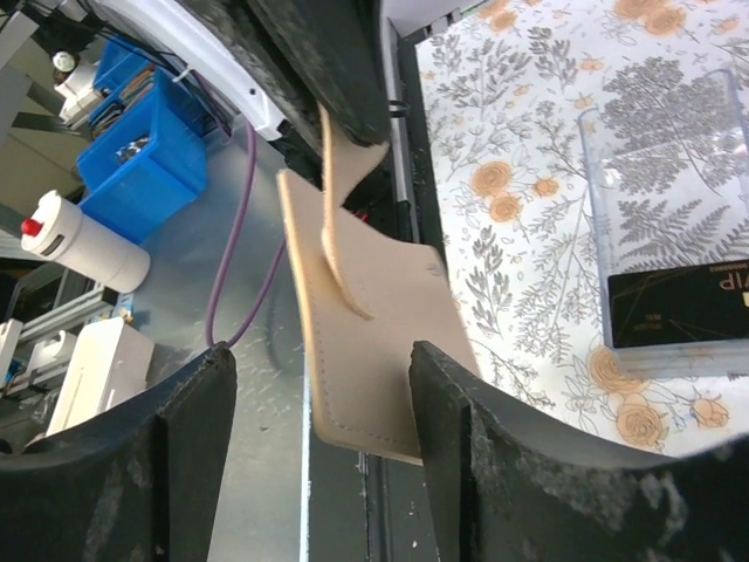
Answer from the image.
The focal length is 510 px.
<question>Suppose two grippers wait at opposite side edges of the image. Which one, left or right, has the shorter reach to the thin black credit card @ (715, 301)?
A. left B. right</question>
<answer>B</answer>
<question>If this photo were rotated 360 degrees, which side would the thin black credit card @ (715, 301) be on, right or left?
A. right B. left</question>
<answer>A</answer>
